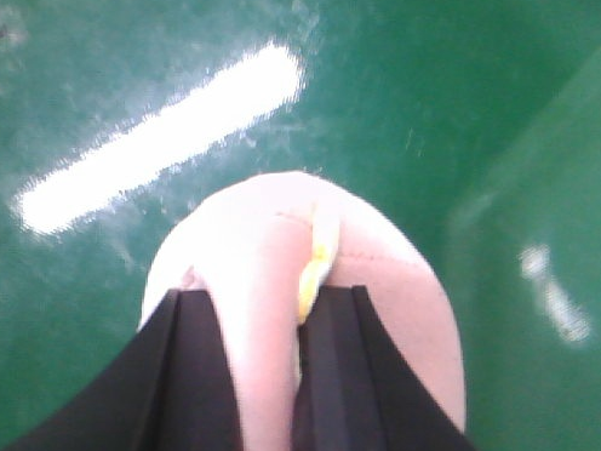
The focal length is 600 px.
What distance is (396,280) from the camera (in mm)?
130

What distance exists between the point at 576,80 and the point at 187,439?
0.187 metres

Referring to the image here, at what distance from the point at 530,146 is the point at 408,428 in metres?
0.146

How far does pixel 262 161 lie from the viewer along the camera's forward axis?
7.64 inches

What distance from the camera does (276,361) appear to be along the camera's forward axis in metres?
0.101

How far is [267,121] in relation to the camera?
198 millimetres

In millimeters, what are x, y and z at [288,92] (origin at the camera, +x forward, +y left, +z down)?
(202, 4, -45)

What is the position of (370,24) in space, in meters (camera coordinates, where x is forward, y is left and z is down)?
(0.213, -0.025, -0.072)

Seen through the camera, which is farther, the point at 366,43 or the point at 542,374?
the point at 366,43

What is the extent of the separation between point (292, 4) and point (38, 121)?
0.099 meters

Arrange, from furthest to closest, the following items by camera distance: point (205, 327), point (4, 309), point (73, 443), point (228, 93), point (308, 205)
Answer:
point (228, 93)
point (4, 309)
point (308, 205)
point (205, 327)
point (73, 443)

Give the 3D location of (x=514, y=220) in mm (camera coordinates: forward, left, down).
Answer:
(193, -67, -2)

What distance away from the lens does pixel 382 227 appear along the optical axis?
13.4 cm

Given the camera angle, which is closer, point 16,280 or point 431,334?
point 431,334

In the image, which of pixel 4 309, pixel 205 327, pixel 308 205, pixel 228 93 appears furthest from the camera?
pixel 228 93

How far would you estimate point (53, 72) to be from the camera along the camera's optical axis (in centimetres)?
19.9

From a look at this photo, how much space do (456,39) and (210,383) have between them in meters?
0.166

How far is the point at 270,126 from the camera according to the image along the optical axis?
0.649 feet

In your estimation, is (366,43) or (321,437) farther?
(366,43)

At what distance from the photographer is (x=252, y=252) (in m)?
0.116

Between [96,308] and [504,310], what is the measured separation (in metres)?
0.120

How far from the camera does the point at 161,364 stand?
91 mm
